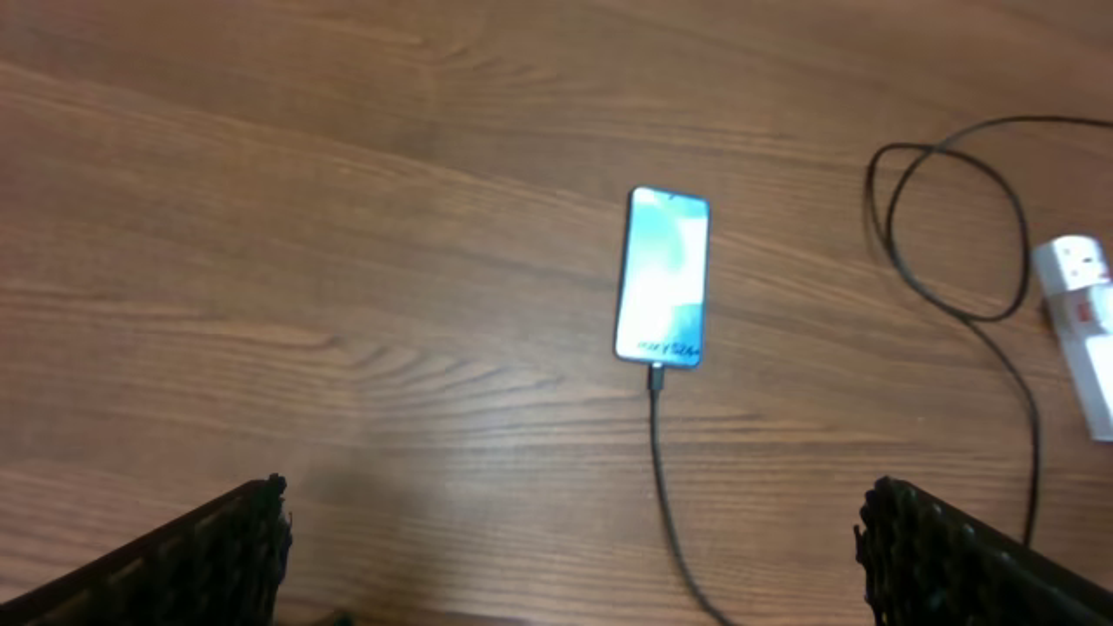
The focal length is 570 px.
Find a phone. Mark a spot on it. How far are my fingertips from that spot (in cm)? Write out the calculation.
Where the fingertips would meet: pixel (552, 513), depth: about 9.5 cm
Phone: pixel (658, 327), depth: about 48.2 cm
Forward = object depth - fingertip depth = 48.2 - 9.5 = 38.7 cm
Right of the fingertips: about 8.6 cm
Down from the fingertips: about -2.2 cm
Total distance = sqrt(forward^2 + right^2 + down^2) = sqrt(38.7^2 + 8.6^2 + (-2.2)^2) = 39.7 cm
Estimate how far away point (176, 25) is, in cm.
46.6
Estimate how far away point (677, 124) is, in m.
0.54
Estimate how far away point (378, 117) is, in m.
0.48
